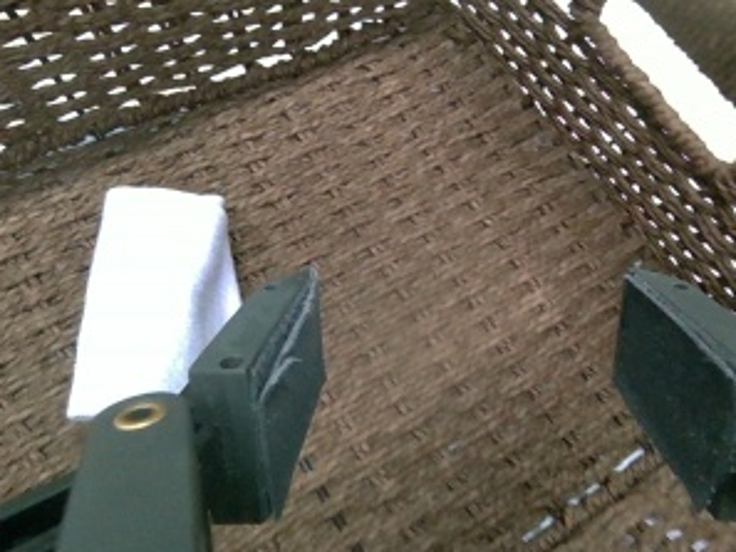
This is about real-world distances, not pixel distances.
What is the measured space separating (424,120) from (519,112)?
0.169 feet

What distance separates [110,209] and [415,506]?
0.515 feet

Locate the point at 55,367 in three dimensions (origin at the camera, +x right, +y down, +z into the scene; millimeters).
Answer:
(-119, 35, 218)

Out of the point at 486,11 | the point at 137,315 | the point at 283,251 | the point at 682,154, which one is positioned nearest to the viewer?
the point at 137,315

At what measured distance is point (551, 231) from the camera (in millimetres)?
254

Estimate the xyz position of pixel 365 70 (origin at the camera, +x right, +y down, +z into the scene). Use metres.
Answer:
(-0.001, -0.104, 0.274)

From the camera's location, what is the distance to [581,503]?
0.691 ft

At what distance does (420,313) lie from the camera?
236 millimetres

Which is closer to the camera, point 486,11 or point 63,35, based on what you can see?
point 63,35

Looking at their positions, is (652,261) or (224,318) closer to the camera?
(224,318)

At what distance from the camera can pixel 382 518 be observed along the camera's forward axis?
0.208 metres

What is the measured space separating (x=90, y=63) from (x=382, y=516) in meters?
0.211

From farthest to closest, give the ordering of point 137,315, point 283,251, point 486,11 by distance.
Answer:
point 486,11 → point 283,251 → point 137,315

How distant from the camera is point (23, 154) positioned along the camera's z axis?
9.54 inches

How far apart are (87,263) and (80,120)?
6.5 centimetres

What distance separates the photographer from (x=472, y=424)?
0.221 meters

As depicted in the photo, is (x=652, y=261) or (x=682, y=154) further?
(x=652, y=261)

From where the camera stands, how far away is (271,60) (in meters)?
0.268

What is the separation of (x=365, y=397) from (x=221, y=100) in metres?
0.155

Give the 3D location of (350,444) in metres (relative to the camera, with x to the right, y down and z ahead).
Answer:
(-0.006, 0.067, 0.215)

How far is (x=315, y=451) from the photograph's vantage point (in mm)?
214

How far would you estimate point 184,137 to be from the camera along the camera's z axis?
10.05 inches

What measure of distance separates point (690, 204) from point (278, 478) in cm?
20.8
